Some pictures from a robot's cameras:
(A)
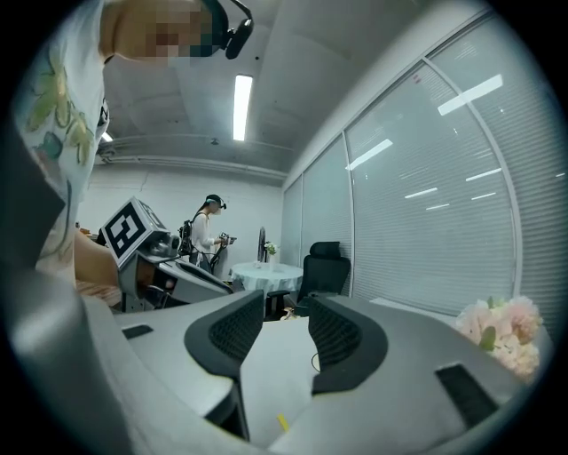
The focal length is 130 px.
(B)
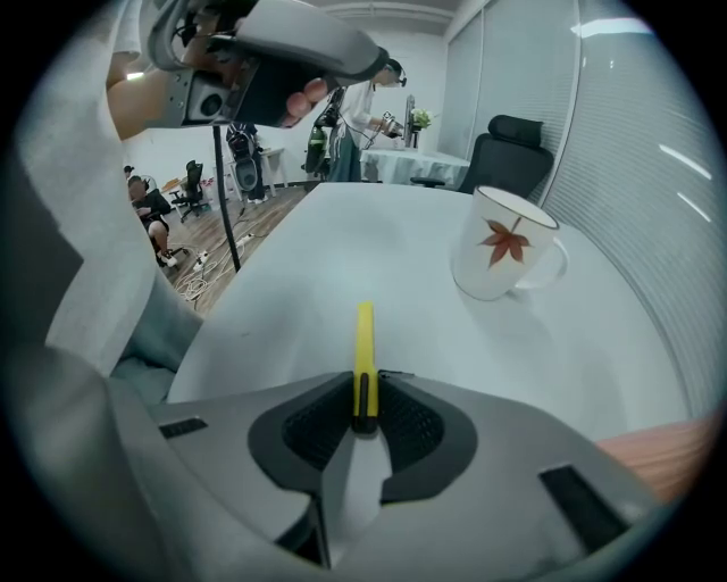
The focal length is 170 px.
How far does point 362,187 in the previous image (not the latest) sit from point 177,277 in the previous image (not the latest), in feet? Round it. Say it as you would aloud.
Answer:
four feet
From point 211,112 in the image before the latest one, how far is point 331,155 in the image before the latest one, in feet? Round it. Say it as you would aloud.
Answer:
nine feet
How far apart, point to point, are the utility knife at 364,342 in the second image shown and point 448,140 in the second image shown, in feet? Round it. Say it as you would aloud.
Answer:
nine feet
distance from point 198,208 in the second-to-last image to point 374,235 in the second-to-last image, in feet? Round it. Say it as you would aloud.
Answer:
eleven feet
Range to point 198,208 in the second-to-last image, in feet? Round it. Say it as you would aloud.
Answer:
ten feet
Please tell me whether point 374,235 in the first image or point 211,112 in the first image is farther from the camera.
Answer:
point 211,112 in the first image
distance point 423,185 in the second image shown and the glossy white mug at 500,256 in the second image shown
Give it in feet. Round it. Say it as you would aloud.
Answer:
four feet
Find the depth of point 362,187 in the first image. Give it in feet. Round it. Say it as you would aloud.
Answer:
three feet
